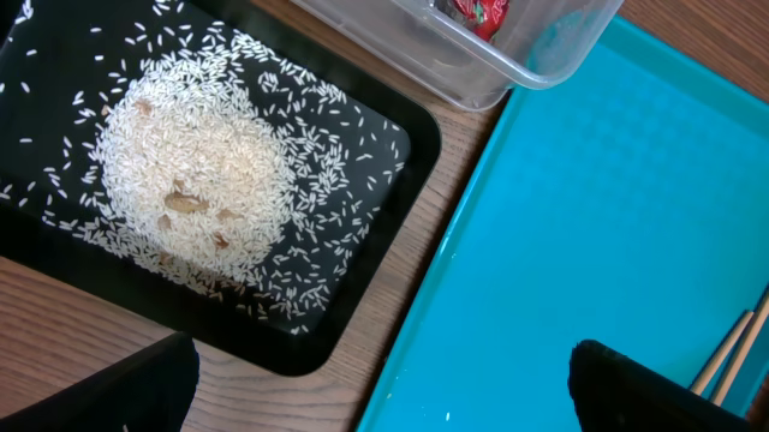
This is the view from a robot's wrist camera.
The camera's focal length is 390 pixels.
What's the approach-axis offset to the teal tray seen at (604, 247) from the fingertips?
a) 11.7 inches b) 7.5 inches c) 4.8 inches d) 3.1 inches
b
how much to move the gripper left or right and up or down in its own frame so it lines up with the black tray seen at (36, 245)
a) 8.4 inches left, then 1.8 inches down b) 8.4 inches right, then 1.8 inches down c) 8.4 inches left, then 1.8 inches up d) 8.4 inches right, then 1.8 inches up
a
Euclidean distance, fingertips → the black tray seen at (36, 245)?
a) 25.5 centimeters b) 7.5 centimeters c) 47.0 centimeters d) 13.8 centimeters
a
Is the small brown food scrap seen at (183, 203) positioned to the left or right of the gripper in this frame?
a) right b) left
b
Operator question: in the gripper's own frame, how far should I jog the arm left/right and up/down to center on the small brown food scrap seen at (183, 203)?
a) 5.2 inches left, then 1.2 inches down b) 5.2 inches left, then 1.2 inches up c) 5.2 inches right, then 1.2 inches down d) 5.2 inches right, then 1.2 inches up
a
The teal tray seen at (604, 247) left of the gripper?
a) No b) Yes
a
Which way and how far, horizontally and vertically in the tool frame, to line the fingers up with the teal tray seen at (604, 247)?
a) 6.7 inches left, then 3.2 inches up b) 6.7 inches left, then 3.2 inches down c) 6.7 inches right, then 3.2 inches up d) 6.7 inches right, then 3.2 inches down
d
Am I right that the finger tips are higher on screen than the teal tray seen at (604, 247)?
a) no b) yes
a
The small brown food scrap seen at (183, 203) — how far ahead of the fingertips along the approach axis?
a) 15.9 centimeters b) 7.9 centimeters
a
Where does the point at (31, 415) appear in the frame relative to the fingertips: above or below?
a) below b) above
a
